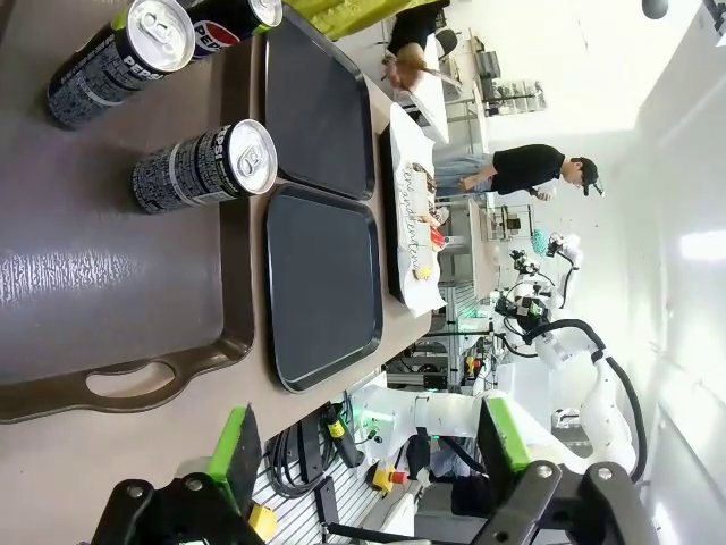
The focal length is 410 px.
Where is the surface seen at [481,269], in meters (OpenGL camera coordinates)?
(0.976, 0.068, -3.286)

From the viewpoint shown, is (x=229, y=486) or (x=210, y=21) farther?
(x=210, y=21)

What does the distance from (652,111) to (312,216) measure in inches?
184.48

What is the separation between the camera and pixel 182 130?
343mm

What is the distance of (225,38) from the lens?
27.8cm

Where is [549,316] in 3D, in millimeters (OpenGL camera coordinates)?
(496, -101, -1014)

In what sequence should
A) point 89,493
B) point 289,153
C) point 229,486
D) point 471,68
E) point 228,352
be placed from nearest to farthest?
point 229,486
point 89,493
point 228,352
point 289,153
point 471,68

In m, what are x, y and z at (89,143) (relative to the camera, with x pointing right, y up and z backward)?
(-0.208, 0.102, -0.252)

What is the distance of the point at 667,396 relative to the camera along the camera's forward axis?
3350mm

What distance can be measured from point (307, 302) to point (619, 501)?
0.483 m

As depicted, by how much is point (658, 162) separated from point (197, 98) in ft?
15.550

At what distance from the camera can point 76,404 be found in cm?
21.9

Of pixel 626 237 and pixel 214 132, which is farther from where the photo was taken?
pixel 626 237

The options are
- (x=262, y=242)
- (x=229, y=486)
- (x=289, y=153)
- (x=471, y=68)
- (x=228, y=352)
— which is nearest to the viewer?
(x=229, y=486)

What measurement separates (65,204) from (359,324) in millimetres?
510

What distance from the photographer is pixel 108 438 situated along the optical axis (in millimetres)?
261

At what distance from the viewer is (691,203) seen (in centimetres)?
291.9

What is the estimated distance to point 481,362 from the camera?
3.211 m

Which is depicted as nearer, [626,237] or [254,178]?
[254,178]

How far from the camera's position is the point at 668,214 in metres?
3.404

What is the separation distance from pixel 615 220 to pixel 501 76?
228.0 cm

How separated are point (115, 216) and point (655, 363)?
501.1 centimetres

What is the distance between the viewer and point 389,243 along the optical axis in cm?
83.4
